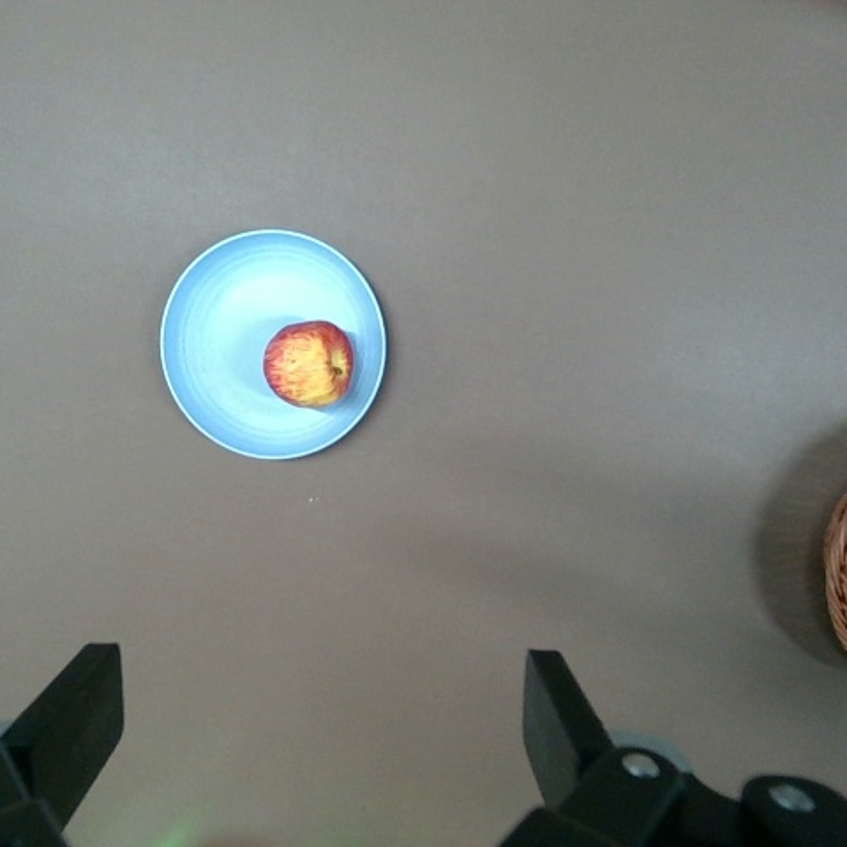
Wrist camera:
<question>Is the statement that the apple outsizes the pale blue plate seen at (210,362) in real life untrue?</question>
<answer>yes</answer>
<question>Two boxes are each made to snugly fit one item, the pale blue plate seen at (210,362) or the apple. Which box is made for the apple, the smaller box or the bigger box?</question>
<answer>the smaller box</answer>
